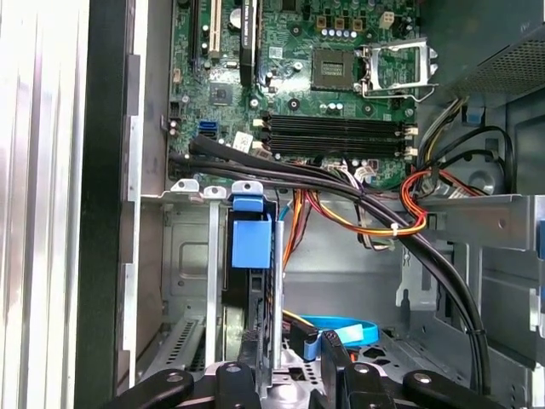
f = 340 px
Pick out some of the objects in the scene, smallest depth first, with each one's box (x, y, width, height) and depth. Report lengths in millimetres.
blue plastic strap: [232, 195, 32, 18], 182 mm
black cable bundle: [169, 135, 321, 260], 259 mm
orange and red wire: [283, 170, 198, 98], 276 mm
green motherboard: [169, 0, 248, 187], 325 mm
black cable bundle: [417, 125, 100, 68], 345 mm

